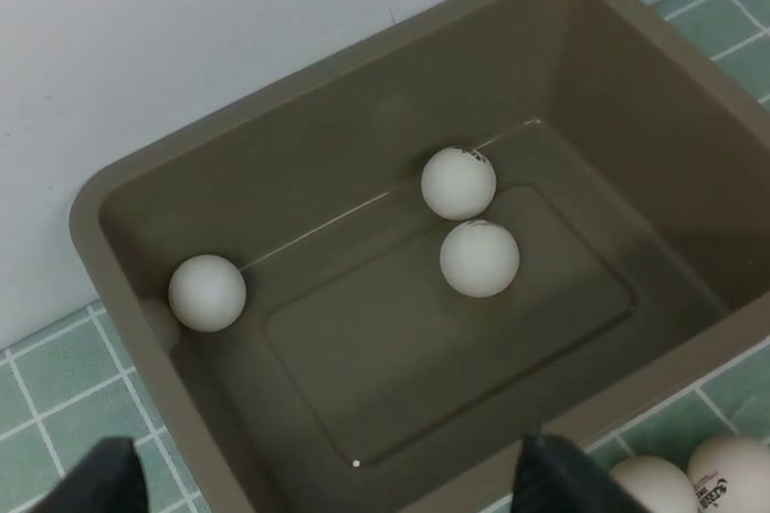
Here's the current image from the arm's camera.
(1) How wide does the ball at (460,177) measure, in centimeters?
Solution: 4.0 centimetres
